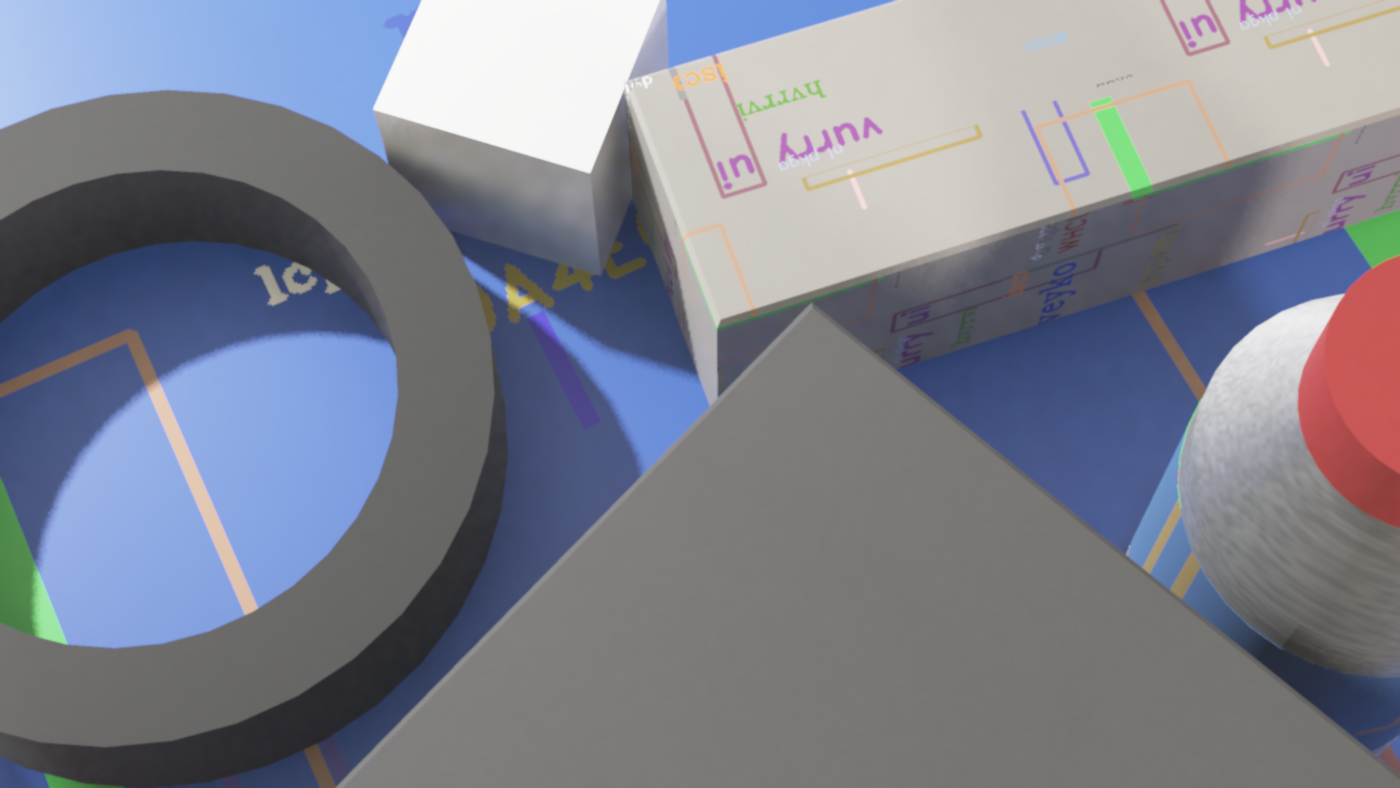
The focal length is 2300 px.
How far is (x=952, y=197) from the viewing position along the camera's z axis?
33.3 centimetres

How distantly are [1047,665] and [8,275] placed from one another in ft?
0.62

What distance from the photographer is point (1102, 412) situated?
0.36 metres

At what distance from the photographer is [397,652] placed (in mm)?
334

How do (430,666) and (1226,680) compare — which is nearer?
(1226,680)

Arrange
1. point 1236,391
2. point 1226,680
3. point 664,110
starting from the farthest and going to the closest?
1. point 664,110
2. point 1236,391
3. point 1226,680

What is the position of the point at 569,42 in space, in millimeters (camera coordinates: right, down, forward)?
(-20, -53, 348)

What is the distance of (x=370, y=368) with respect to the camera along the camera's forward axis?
0.36m

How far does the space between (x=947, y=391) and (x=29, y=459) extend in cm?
14.4

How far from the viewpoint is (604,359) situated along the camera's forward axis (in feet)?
1.20

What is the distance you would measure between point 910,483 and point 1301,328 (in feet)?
0.18

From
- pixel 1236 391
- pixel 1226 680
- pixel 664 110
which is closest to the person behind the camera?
pixel 1226 680

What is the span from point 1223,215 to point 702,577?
131mm

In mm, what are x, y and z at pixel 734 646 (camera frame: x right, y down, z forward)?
(4, 28, 256)

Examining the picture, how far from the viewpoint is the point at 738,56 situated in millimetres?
343

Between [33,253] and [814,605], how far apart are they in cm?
16.3

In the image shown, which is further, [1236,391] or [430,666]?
[430,666]

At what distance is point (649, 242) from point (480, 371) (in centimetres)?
4.6

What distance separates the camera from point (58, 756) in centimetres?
32.4

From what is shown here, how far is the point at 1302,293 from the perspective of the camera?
14.52 inches

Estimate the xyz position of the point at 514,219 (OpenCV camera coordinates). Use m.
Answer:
(-0.029, -0.027, 0.363)

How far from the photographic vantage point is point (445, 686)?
25.4 cm
